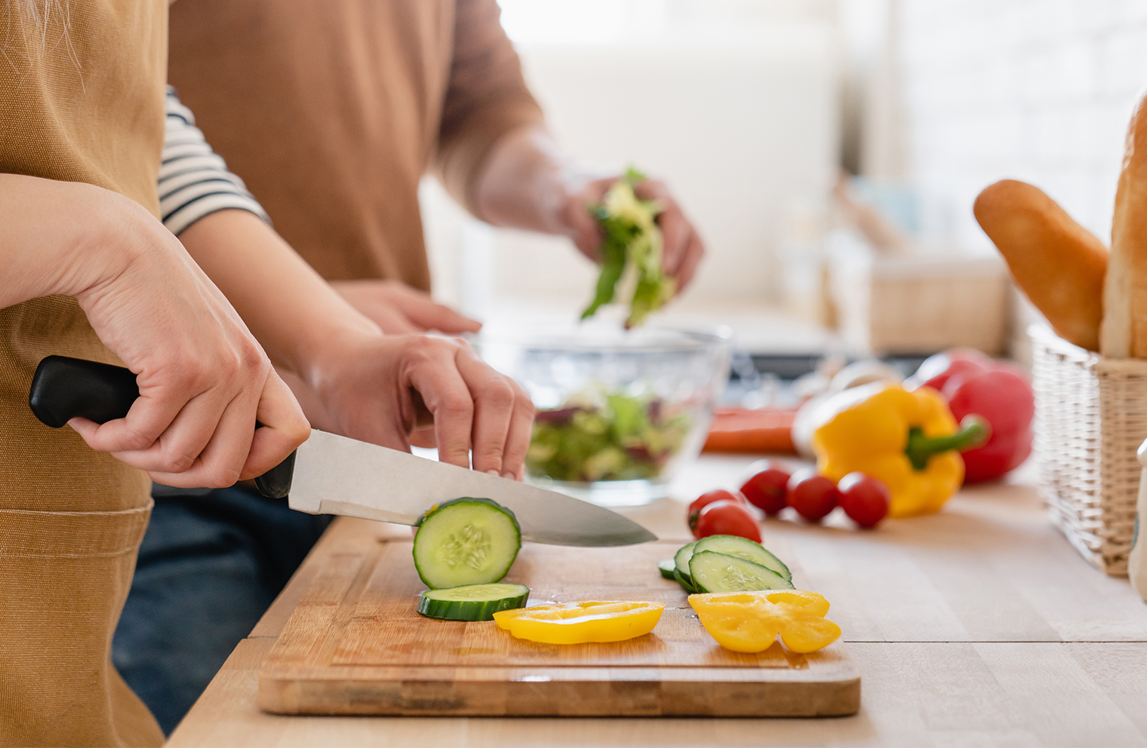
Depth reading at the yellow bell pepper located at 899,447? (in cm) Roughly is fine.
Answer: 116 centimetres
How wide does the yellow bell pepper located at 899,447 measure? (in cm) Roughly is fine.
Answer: 9 centimetres
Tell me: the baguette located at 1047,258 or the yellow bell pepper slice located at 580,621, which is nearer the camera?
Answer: the yellow bell pepper slice
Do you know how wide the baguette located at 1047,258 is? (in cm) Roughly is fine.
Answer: 5 centimetres
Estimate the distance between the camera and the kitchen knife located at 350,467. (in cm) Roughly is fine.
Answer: 89 centimetres
